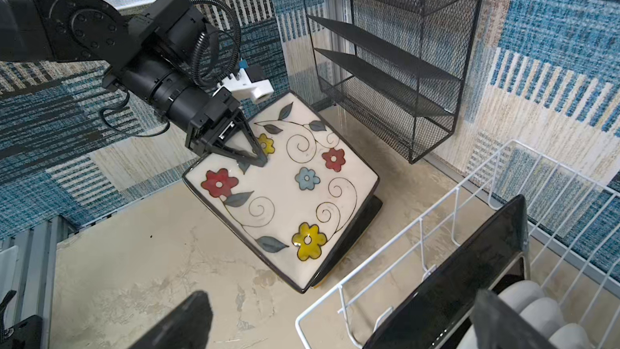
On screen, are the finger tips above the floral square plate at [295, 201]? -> no
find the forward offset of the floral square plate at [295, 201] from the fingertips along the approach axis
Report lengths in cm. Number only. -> 26.8
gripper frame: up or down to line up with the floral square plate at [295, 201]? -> down
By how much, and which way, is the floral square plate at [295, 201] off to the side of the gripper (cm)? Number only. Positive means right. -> -7.2
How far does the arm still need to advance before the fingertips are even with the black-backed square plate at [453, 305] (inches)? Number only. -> 3.3
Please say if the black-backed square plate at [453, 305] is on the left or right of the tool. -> right
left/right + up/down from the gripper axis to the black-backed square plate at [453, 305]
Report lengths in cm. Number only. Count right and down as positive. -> (8.9, 11.2)
